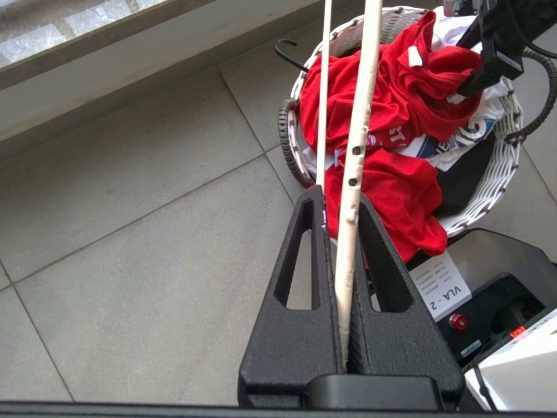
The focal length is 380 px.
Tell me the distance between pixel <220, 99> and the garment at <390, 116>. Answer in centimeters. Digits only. 50.3
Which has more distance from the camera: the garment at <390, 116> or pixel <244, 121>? pixel <244, 121>
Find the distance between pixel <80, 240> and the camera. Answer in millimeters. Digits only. 832
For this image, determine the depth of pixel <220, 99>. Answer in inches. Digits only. 35.1
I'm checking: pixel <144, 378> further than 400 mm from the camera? yes
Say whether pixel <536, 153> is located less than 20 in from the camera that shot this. no
